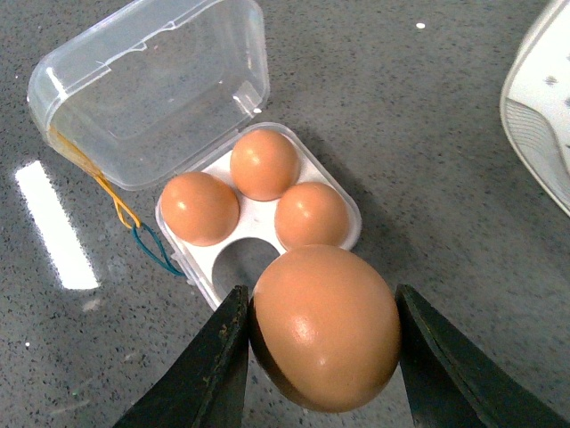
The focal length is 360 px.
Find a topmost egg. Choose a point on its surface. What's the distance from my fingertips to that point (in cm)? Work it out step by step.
Where the fingertips would meet: pixel (313, 298), depth ~ 10.0 cm
Topmost egg: pixel (264, 162), depth ~ 19.8 cm
Forward = object depth - fingertip depth = 19.8 - 10.0 = 9.8 cm
Right of the fingertips ~ -2.0 cm
Down from the fingertips ~ -5.3 cm
Distance = sqrt(forward**2 + right**2 + down**2) = sqrt(9.8**2 + (-2.0)**2 + (-5.3)**2) = 11.3 cm
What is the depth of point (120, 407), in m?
0.217
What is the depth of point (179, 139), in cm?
22.9
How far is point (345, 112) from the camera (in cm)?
26.5
